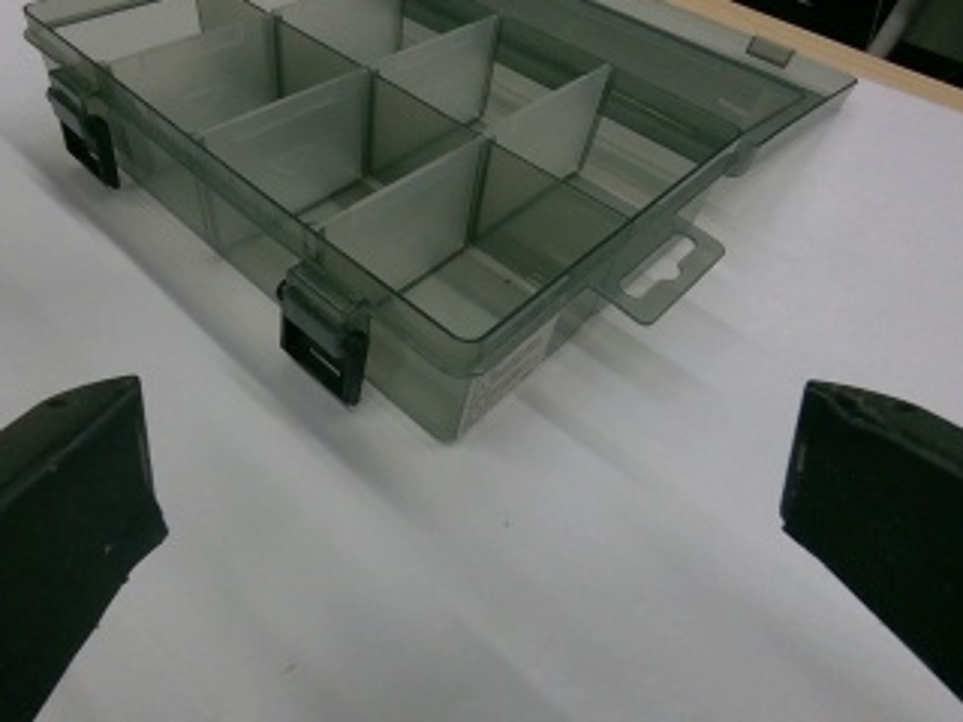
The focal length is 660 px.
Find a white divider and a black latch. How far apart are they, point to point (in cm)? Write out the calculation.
White divider: pixel (440, 67), depth: about 22.8 cm
Black latch: pixel (320, 332), depth: about 15.5 cm
Offset in the image plane: about 10.1 cm
Depth offset = 22.8 - 15.5 = 7.3 cm
Distance = sqrt(offset in the image plane^2 + depth offset^2) = sqrt(10.1^2 + 7.3^2) = 12.5 cm
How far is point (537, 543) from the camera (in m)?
0.152
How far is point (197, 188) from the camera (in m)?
0.183
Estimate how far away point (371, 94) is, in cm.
20.7
